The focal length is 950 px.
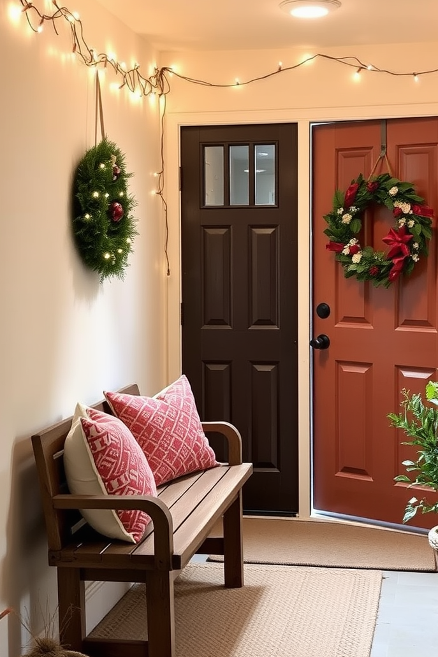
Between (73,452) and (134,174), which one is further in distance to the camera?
(134,174)

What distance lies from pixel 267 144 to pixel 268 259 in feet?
1.86

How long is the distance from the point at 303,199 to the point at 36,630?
2486 mm

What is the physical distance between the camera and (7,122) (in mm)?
2861

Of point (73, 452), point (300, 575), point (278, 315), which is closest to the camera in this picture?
point (73, 452)

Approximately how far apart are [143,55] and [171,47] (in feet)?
0.82

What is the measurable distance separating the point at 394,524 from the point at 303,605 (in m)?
1.07

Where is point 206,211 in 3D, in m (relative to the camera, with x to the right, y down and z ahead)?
(-0.06, -0.59, 4.79)

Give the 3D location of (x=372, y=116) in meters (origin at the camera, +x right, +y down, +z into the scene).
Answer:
(0.73, -1.01, 4.51)

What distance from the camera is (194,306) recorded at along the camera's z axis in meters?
4.84

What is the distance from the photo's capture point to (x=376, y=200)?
14.8 feet

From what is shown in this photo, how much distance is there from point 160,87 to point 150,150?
0.37 meters

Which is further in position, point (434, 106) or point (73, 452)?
point (434, 106)

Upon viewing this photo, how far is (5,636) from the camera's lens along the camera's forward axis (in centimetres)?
283

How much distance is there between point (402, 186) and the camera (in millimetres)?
4438

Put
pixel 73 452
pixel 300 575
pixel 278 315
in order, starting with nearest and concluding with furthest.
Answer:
pixel 73 452
pixel 300 575
pixel 278 315

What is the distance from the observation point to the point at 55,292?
324 cm

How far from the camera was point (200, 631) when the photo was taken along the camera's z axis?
11.3 feet

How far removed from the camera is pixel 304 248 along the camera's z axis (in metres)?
4.69

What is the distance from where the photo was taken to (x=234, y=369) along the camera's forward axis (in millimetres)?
4830

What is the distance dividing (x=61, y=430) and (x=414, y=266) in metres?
2.09

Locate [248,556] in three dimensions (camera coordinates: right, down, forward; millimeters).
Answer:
(135, 1028, 4275)
